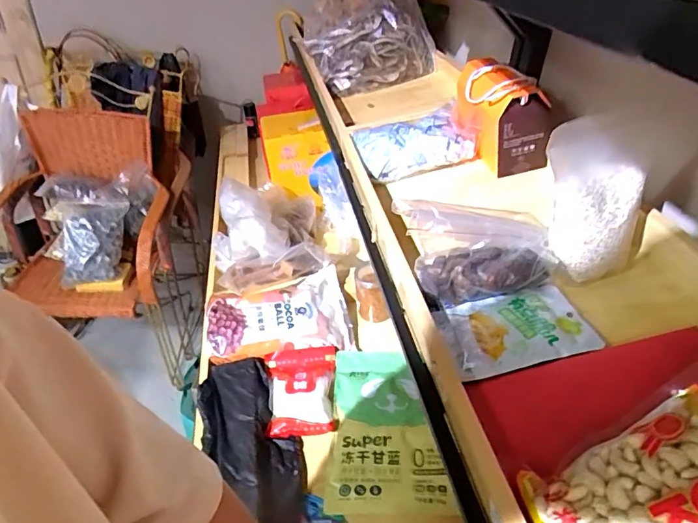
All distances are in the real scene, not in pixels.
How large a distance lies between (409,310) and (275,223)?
0.72 metres

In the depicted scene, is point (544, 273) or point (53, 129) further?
point (53, 129)

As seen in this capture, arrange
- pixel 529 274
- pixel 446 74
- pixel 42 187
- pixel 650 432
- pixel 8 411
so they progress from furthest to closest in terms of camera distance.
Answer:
pixel 42 187 > pixel 446 74 > pixel 529 274 > pixel 650 432 > pixel 8 411

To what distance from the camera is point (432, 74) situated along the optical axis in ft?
4.14

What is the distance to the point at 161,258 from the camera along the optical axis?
5.197 ft

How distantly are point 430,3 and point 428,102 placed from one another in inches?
14.95

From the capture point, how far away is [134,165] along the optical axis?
1.61 meters

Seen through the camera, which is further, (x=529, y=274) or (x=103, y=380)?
(x=529, y=274)

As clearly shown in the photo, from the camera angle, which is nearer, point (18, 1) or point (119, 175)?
point (119, 175)

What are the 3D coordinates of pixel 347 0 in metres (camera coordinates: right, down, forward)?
(-0.005, -0.776, 1.451)

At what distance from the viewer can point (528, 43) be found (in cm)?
90.8

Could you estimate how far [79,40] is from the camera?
6.161 feet

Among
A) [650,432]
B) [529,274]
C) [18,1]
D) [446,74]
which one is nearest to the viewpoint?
[650,432]

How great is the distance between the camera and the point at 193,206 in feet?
6.06

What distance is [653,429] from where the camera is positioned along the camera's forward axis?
0.35 metres

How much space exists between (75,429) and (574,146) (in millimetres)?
501

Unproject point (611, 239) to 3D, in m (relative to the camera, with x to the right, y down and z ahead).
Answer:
(0.300, -0.026, 0.557)

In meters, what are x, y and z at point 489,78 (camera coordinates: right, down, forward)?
(0.235, -0.307, 0.816)

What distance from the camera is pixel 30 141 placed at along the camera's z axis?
62.22 inches

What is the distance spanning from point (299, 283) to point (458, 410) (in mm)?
725

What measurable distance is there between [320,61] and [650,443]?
3.586 feet

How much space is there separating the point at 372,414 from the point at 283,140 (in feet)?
2.66

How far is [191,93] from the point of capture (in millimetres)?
1899
